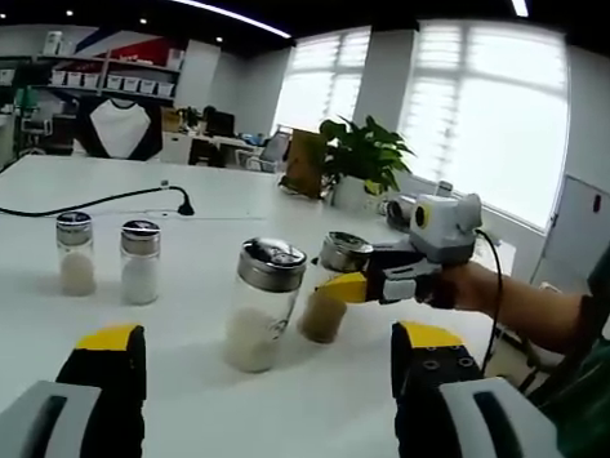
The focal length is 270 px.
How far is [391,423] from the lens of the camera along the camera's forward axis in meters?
0.20

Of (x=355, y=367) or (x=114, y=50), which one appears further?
(x=114, y=50)

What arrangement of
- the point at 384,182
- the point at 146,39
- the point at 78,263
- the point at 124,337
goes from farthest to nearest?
the point at 146,39 → the point at 384,182 → the point at 78,263 → the point at 124,337

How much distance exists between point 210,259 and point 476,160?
2.36 metres

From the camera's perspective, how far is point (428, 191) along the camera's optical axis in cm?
228.0

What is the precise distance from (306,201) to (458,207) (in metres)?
0.74

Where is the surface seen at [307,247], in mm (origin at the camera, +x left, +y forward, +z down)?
(-6, 567, 38)

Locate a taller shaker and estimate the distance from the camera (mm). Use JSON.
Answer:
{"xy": [266, 302], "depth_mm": 202}

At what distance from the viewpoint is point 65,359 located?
0.14 meters

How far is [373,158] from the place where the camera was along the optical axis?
3.002 ft

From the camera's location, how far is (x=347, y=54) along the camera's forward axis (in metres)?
2.97

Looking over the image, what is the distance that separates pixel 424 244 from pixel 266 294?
0.593 ft

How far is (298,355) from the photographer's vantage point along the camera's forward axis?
26.9 cm

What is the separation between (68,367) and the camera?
0.06 m

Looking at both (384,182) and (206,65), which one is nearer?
(384,182)

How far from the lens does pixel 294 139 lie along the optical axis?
1091 millimetres

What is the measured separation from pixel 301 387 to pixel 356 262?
13.6 centimetres

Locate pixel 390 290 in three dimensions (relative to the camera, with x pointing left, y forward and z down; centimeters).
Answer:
(-8.3, 25.0, 6.0)
